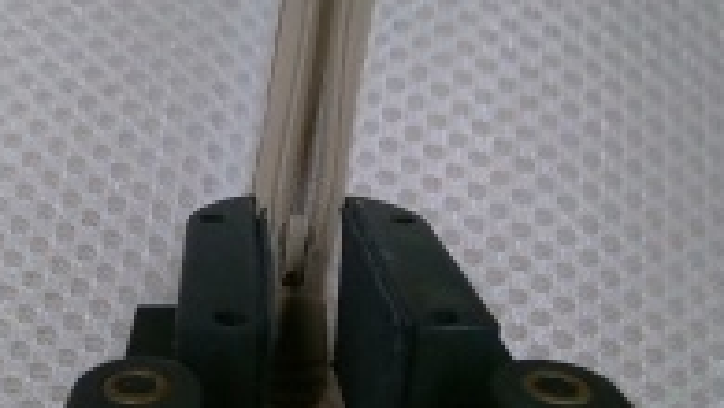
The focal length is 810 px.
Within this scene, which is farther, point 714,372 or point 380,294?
point 714,372

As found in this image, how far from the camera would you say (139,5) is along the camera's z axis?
0.14 metres

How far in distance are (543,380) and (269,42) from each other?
7.9 centimetres

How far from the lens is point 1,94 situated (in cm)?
12.6

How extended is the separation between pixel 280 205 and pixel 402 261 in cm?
3.2

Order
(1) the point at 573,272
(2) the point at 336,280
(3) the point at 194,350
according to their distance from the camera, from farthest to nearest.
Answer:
1. (1) the point at 573,272
2. (2) the point at 336,280
3. (3) the point at 194,350

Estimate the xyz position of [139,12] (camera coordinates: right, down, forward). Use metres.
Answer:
(-0.038, -0.033, 0.137)

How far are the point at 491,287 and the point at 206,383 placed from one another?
0.06 metres

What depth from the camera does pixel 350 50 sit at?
0.435ft

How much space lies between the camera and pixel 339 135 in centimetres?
12.4

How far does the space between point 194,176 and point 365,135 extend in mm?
27

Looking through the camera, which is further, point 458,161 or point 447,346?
point 458,161

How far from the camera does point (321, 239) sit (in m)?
0.11

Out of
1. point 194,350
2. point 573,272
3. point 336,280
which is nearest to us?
point 194,350

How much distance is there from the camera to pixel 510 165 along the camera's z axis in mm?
135

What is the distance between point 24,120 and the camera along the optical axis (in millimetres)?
125

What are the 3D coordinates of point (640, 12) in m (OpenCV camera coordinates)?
(0.048, -0.033, 0.152)

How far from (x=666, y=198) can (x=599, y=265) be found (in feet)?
0.06

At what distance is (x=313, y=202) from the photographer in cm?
11.7

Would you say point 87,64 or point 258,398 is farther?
point 87,64

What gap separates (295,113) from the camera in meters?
0.12

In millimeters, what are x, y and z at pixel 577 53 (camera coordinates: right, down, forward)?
(36, -25, 146)
